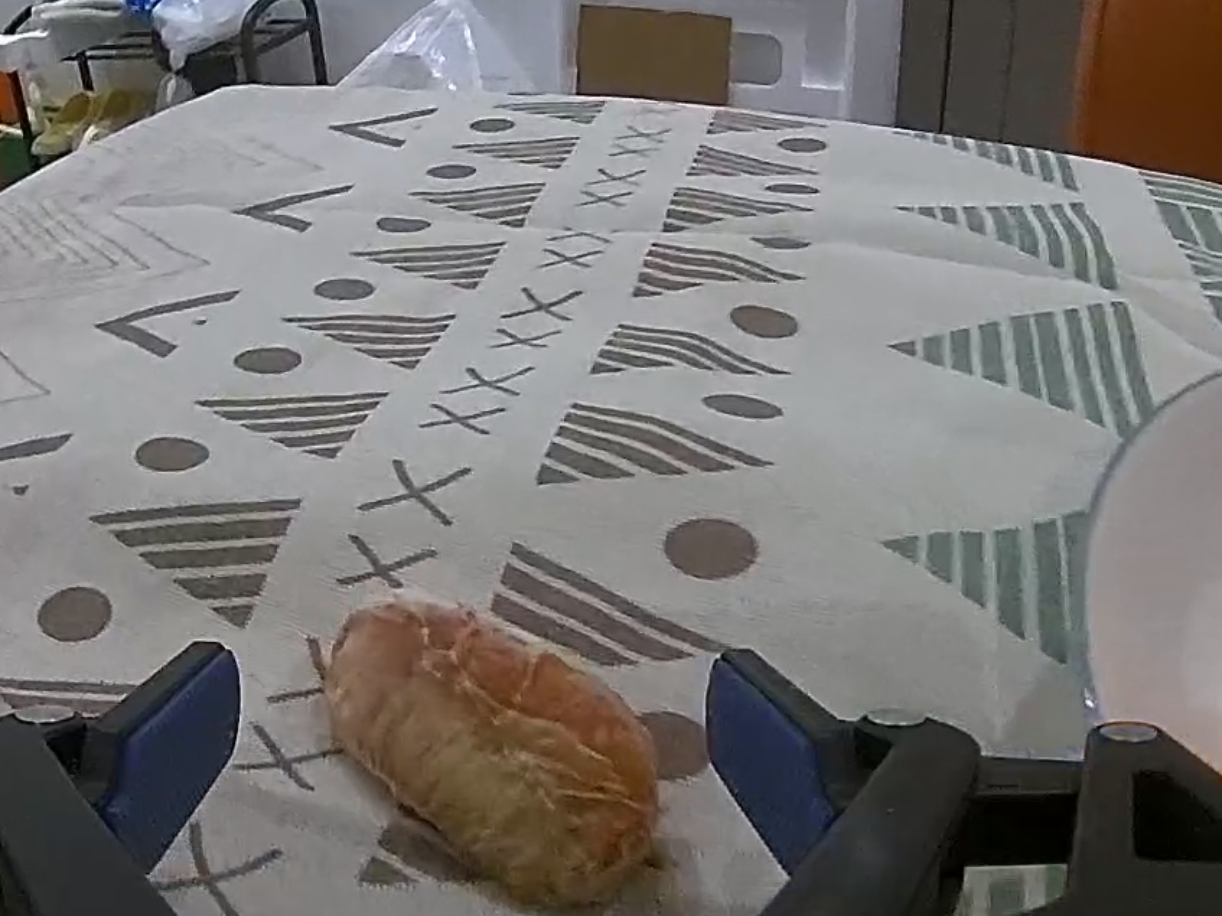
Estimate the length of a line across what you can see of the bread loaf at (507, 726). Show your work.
Actual size ≈ 3.6 cm
Endpoints: (422, 818), (567, 663)
Size in pixels = sqrt((567 - 422)^2 + (818 - 663)^2) = 212 px
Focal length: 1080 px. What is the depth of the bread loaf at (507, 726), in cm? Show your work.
Distance = focal length * actual size / size in pixels = 1080 * 3.6 / 212 = 18.3 cm
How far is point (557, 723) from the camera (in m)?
0.168
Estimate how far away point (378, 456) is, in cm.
24.8
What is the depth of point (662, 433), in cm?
24.7
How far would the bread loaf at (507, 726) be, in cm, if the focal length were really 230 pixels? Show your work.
Distance = focal length * actual size / size in pixels = 230 * 3.6 / 212 = 3.9 cm
